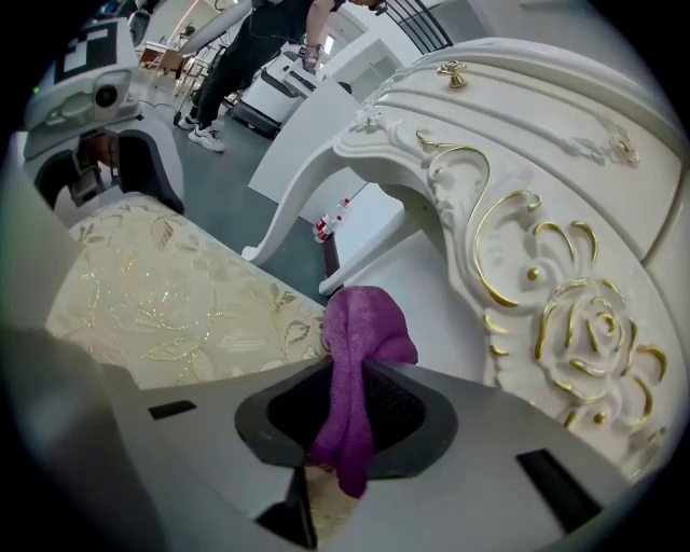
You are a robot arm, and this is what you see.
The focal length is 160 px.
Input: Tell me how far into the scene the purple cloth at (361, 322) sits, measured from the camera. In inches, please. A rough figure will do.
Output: ~5in
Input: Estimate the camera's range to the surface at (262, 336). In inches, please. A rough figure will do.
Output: ~3in
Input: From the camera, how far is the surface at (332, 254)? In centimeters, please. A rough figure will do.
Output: ~96cm
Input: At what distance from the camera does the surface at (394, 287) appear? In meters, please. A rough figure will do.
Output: ~0.59m
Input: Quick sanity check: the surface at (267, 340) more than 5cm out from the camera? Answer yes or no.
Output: yes
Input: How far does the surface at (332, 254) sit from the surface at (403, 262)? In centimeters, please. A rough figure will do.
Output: ~49cm
